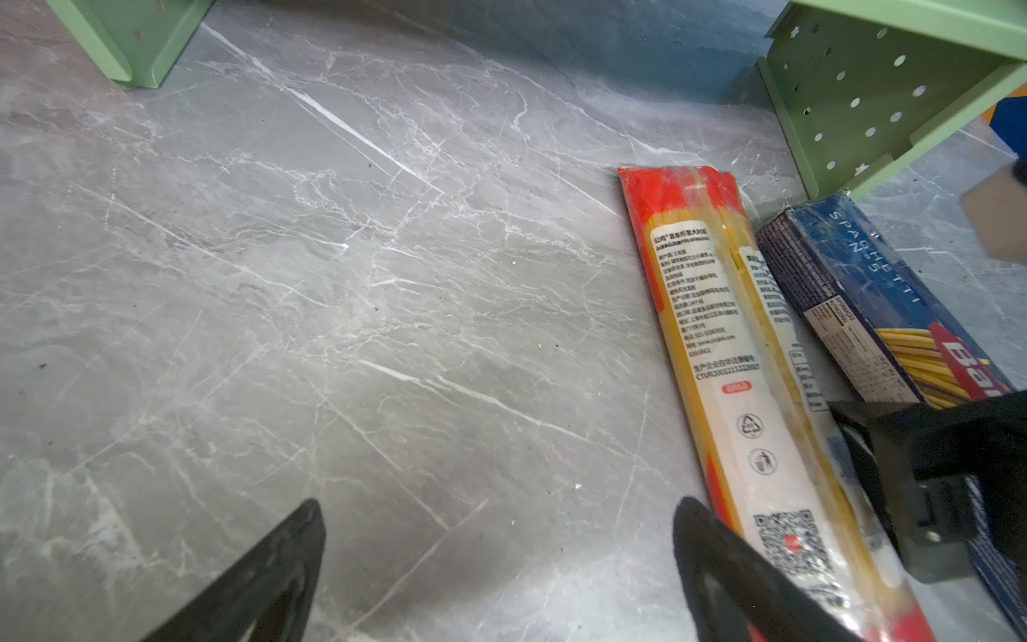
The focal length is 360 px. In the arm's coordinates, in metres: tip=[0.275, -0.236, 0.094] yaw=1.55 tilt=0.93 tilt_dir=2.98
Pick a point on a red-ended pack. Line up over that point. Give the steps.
Red-ended pack: pixel (717, 333)
Going straight down, the gripper lands at: (464, 514)
Offset right in the picture ~ 0.136 m
Offset up in the picture ~ 0.085 m
Picture right, in the arm's axes = (cos(yaw), sin(yaw)) = (cos(1.55), sin(1.55)) = (0.021, 1.000)
Picture up, in the arm's axes = (-sin(yaw), cos(yaw)) = (-1.000, 0.021)
Move = offset right * picture right + offset up * picture up = 0.136 * (0.021, 1.000) + 0.085 * (-1.000, 0.021) = (-0.082, 0.138) m
New position = tip + move = (0.275, -0.236) + (-0.082, 0.138) = (0.193, -0.098) m
Distance to move = sqrt((-0.082)**2 + 0.138**2) = 0.161 m
Lined up to begin with (within 0.02 m)? 0.161 >= 0.02, so no
